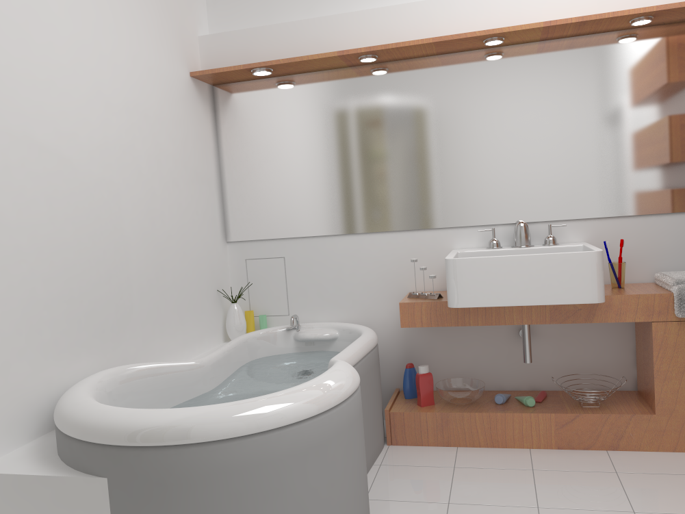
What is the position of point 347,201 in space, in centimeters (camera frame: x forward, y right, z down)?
(330, 3, -30)

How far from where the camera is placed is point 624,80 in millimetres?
2909

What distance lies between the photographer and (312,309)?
341cm

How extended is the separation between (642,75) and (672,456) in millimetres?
1750

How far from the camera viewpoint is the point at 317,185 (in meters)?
3.33

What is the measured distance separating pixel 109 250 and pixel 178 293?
56 cm

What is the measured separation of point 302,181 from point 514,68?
49.0 inches

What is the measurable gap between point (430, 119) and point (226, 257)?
1.37 metres

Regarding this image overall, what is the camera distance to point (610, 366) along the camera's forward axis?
3.05 metres

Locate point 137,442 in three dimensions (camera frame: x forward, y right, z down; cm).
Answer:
(161, -54, 49)

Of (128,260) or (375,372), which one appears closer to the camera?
(128,260)

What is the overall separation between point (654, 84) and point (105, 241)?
8.47 ft

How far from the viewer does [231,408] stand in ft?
5.43

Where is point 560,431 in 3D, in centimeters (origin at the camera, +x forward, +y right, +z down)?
(278, 100, 80)

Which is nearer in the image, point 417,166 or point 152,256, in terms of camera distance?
point 152,256

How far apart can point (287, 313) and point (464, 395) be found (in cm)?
110

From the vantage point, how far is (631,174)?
2.94 metres

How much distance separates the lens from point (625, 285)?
9.67 ft

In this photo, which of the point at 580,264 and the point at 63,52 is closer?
the point at 63,52

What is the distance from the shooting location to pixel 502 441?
2.85 meters

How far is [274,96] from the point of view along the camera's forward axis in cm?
334

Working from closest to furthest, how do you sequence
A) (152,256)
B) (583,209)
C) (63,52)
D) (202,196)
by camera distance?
(63,52), (152,256), (583,209), (202,196)

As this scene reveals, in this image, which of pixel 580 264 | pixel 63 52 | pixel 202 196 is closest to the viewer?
pixel 63 52
